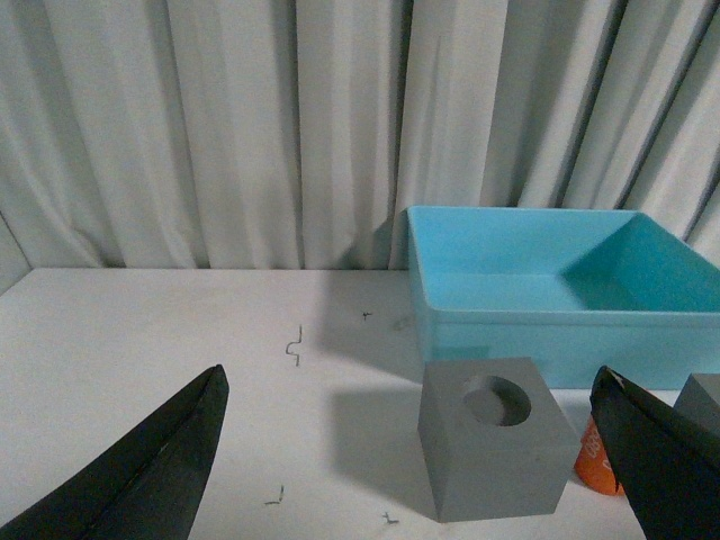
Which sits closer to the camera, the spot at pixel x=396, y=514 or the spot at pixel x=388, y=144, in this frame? spot at pixel x=396, y=514
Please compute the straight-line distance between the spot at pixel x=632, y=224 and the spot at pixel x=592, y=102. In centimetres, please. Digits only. 17.2
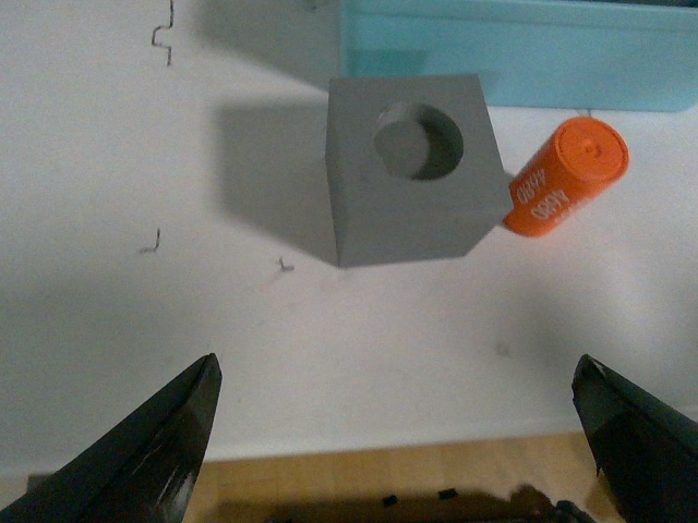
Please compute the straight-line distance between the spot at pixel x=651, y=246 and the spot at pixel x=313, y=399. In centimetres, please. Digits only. 27.0
